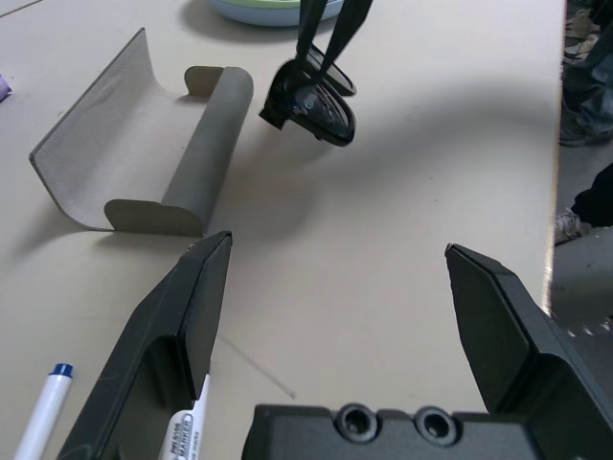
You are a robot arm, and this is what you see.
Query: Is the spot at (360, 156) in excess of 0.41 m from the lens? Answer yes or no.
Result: No.
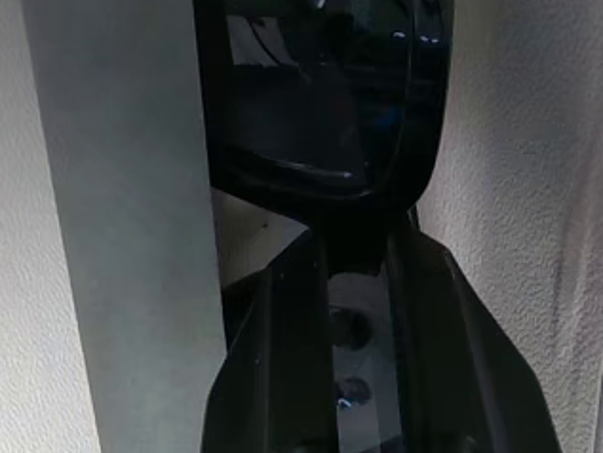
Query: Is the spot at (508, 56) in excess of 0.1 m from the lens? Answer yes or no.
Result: Yes.
